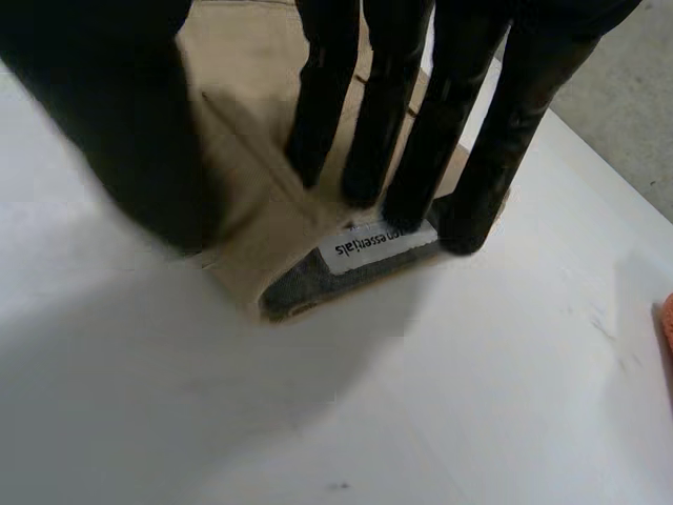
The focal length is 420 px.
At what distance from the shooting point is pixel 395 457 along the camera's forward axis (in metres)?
0.122

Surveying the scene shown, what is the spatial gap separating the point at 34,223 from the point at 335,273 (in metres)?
0.093

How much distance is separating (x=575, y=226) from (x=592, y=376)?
0.150m

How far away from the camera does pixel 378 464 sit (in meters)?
0.118

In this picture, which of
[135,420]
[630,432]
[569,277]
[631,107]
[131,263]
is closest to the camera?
[135,420]

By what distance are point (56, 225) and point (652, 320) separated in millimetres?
339

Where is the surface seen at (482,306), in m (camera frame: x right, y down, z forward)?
(0.068, 0.026, 0.187)

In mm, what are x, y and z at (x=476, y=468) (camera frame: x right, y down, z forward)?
(47, 71, 134)

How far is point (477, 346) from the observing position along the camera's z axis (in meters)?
0.170

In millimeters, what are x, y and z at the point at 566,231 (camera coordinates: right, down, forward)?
(168, -12, 296)

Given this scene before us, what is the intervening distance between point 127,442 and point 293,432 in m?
0.041

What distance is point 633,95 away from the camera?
497 mm

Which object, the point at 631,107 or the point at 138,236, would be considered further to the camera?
the point at 631,107

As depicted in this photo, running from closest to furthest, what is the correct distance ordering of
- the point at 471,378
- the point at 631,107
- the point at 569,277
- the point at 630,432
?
the point at 471,378
the point at 630,432
the point at 569,277
the point at 631,107

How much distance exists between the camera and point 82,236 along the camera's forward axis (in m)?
0.114

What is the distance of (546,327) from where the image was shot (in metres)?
0.205

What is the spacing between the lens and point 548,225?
11.25 inches

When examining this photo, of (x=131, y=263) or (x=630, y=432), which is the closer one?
(x=131, y=263)

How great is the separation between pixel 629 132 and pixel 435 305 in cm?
49.9

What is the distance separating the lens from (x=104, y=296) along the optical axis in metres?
0.108

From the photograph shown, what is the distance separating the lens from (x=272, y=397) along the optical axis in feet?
0.375

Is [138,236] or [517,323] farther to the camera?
[517,323]

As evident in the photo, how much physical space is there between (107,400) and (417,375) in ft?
0.316
